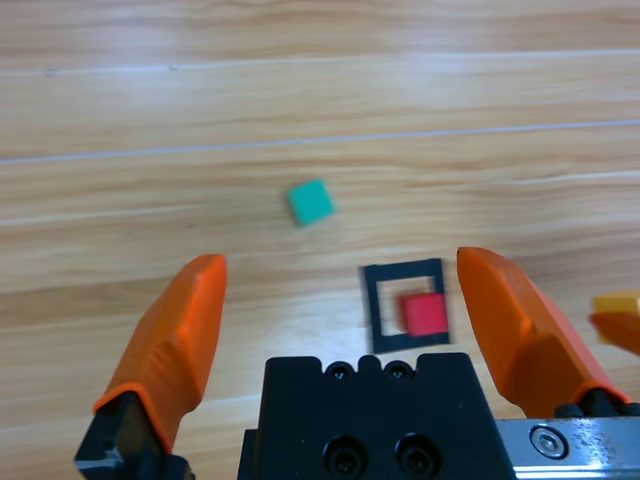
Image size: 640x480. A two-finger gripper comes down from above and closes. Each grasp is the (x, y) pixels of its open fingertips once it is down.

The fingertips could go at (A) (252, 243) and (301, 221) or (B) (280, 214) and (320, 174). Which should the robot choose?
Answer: B

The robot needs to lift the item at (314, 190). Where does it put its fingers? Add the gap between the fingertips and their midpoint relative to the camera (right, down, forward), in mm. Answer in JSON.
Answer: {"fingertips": [[285, 217], [333, 195]], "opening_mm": 61, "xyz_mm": [-10, -41, 447]}

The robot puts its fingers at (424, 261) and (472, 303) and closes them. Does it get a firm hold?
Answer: No

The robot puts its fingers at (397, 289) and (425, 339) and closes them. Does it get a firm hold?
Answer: Yes

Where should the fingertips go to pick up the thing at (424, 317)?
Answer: [[395, 288], [442, 333]]

